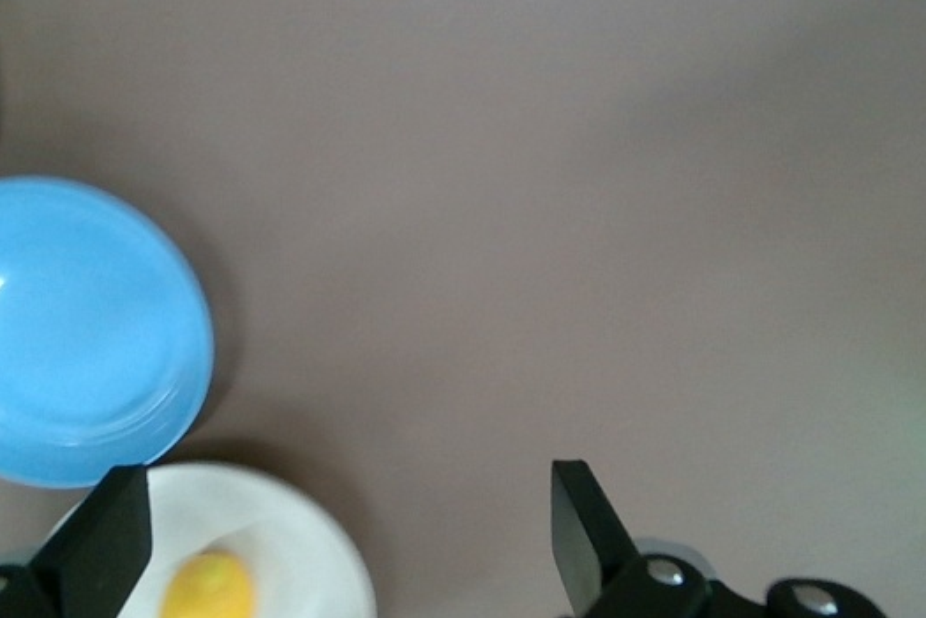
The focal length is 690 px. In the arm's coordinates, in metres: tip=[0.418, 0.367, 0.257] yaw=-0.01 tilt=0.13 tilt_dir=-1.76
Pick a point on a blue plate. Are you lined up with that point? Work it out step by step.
Blue plate: at (44, 325)
Spot straight below the gripper: (383, 221)
Error right in the picture ≈ -0.210 m
Error up in the picture ≈ -0.062 m
Picture right, in the arm's axes = (cos(yaw), sin(yaw)) = (cos(-0.01), sin(-0.01)) = (1.000, -0.010)
Picture up, in the arm's axes = (-sin(yaw), cos(yaw)) = (0.010, 1.000)
Move = error right × picture right + error up × picture up = -0.210 × (1.000, -0.010) + (-0.062) × (0.010, 1.000) = (-0.211, -0.060) m
Target = tip + move = (0.418, 0.367) + (-0.211, -0.060) = (0.207, 0.307) m
Length of the move = √((-0.211)² + (-0.060)²) = 0.219 m
Lined up (within 0.02 m)? 0.219 ≥ 0.02, so no
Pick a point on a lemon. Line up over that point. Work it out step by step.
Lemon: at (209, 599)
Spot straight below the gripper: (383, 221)
Error right in the picture ≈ -0.108 m
Error up in the picture ≈ -0.222 m
Picture right, in the arm's axes = (cos(yaw), sin(yaw)) = (cos(-0.01), sin(-0.01)) = (1.000, -0.010)
Picture up, in the arm's axes = (-sin(yaw), cos(yaw)) = (0.010, 1.000)
Move = error right × picture right + error up × picture up = -0.108 × (1.000, -0.010) + (-0.222) × (0.010, 1.000) = (-0.110, -0.221) m
Target = tip + move = (0.418, 0.367) + (-0.110, -0.221) = (0.308, 0.146) m
Length of the move = √((-0.110)² + (-0.221)²) = 0.247 m
Lined up already (within 0.02 m)? 0.247 ≥ 0.02, so no
